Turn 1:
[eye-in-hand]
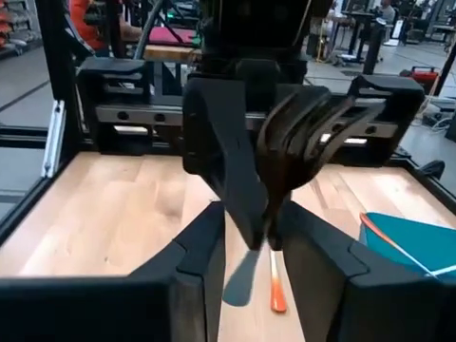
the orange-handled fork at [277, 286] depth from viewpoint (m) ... 0.387
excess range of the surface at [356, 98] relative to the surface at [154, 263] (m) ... 0.110
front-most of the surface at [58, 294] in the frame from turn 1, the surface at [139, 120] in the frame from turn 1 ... surface at [58, 294] in the frame from turn 1
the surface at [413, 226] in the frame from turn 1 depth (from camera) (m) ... 0.416
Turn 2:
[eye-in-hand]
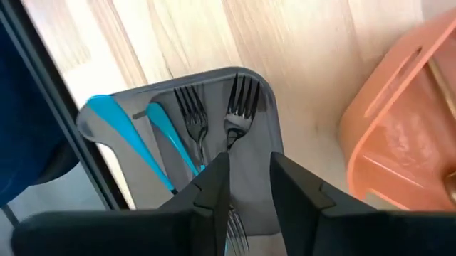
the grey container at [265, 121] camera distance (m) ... 0.223
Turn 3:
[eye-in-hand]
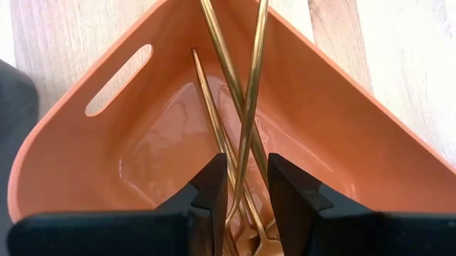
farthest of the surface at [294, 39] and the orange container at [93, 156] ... orange container at [93, 156]
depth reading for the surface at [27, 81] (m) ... 0.166
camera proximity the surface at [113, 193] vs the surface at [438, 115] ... surface at [113, 193]
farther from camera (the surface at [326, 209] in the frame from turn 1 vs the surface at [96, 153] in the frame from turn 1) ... surface at [96, 153] in the frame from turn 1
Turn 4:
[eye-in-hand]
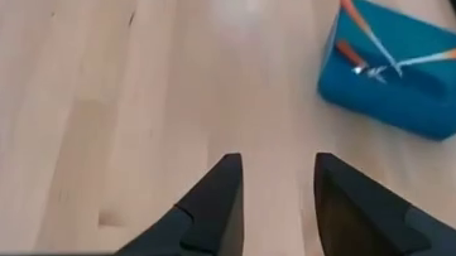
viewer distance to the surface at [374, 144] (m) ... 0.467
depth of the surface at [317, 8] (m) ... 0.574
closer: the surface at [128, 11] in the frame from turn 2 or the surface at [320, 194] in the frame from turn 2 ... surface at [320, 194] in the frame from turn 2
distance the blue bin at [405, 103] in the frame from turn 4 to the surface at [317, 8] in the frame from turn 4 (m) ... 0.205
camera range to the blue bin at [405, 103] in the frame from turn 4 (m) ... 0.444
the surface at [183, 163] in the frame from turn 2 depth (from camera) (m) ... 0.253
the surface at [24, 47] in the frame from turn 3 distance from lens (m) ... 0.175
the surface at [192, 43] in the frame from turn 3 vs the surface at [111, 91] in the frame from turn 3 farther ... surface at [111, 91] in the frame from turn 3
